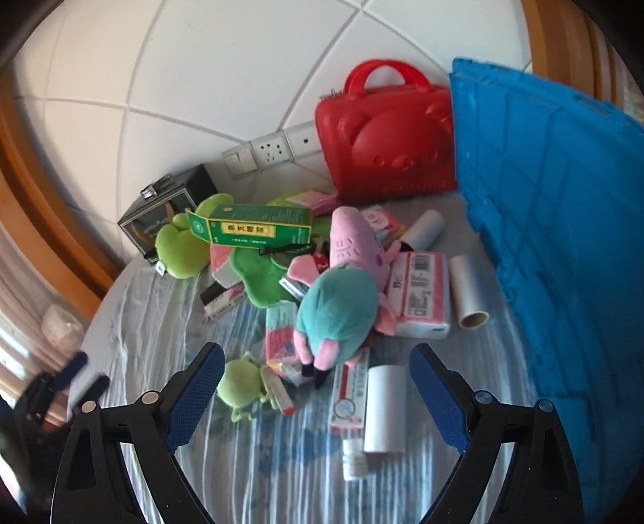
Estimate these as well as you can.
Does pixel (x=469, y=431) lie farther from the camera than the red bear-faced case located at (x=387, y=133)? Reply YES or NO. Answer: NO
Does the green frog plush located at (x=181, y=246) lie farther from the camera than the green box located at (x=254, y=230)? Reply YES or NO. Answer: YES
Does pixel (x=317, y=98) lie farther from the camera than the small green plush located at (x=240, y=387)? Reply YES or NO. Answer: YES
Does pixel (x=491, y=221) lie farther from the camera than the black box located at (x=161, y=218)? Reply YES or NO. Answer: NO
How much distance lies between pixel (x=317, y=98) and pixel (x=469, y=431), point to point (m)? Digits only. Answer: 0.589
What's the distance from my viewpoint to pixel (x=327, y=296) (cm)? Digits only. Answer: 24.1
